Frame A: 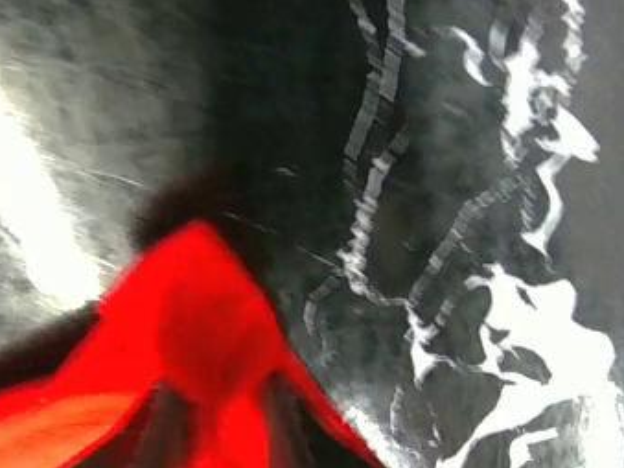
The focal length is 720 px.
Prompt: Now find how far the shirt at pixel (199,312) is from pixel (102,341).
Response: The distance is about 0.02 m.

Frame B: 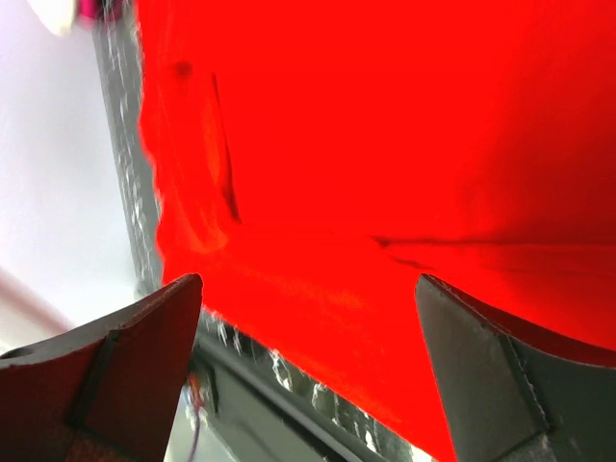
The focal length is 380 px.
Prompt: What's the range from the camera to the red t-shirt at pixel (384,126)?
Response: Estimated at 0.19 m.

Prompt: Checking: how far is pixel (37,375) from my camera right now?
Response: About 0.06 m from the camera.

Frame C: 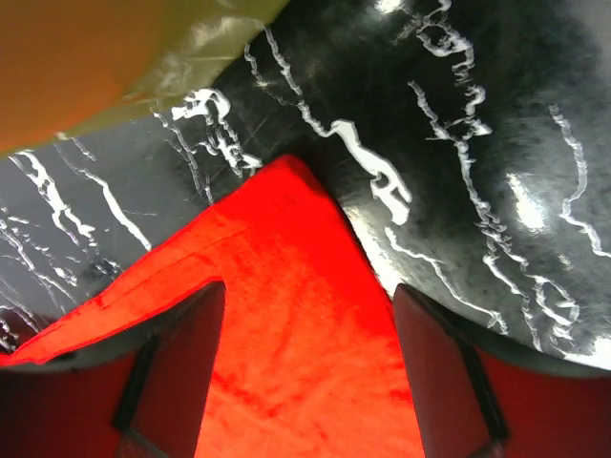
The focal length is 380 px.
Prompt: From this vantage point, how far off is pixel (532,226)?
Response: 0.15 m.

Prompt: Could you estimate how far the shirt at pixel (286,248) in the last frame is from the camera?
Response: Depth: 0.19 m.

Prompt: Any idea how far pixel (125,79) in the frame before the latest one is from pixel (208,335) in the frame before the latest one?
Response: Around 0.39 m.

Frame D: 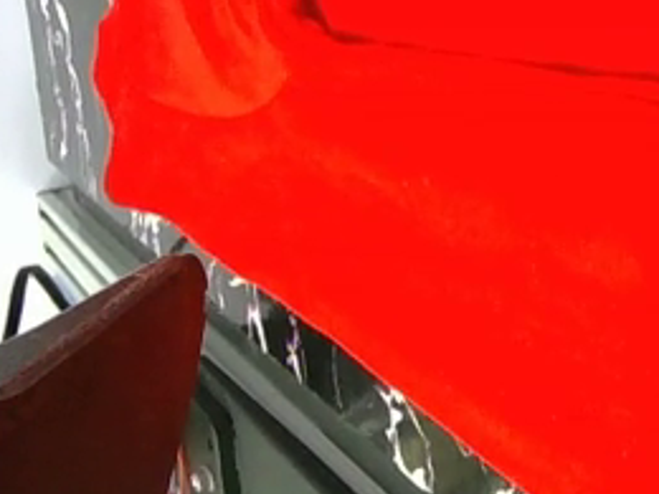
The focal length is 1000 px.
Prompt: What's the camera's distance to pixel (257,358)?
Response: It's 0.45 m away.

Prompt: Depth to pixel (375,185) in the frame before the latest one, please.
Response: About 0.16 m.

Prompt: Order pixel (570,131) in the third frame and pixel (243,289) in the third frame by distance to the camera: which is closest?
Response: It's pixel (570,131) in the third frame.

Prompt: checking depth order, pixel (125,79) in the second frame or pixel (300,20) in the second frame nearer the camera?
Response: Should be pixel (300,20) in the second frame.

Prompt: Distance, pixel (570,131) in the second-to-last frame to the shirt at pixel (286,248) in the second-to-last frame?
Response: Around 0.13 m.

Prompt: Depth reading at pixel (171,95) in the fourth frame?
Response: Looks like 0.44 m.

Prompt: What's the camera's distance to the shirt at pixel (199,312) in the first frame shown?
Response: The shirt at pixel (199,312) in the first frame shown sits about 0.13 m away.

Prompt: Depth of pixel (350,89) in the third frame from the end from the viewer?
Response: Roughly 0.20 m.

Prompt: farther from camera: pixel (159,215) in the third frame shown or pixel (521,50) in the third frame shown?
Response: Pixel (159,215) in the third frame shown is further.

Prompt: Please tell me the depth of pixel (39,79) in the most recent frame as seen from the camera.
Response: About 0.75 m.

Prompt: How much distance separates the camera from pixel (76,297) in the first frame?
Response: Roughly 0.13 m.

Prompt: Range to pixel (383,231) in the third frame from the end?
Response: It's roughly 0.20 m from the lens.

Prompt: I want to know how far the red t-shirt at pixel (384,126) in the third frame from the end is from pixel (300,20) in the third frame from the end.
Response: My estimate is 0.09 m.

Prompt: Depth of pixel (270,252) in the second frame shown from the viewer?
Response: 0.30 m or so.

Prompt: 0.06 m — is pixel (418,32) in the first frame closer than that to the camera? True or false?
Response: false

